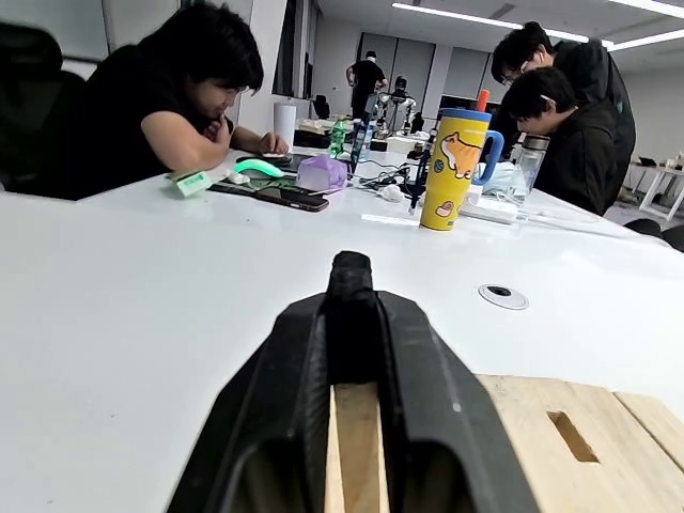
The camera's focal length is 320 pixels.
What distance separates the wooden bar at (356, 449) from the camera, in inches? No need to be exact. Leave out the unit. Answer: 4
In terms of depth, which comes first from the camera: the point at (198, 105) or the point at (14, 488)? Answer: point at (14, 488)
Guess how far the point at (532, 72) is from the lens. [inches] No need to be exact. Leave out the unit. Answer: 47
Distance of the point at (309, 312) from the lens, in inches? No need to be exact. Leave out the unit. Answer: 3
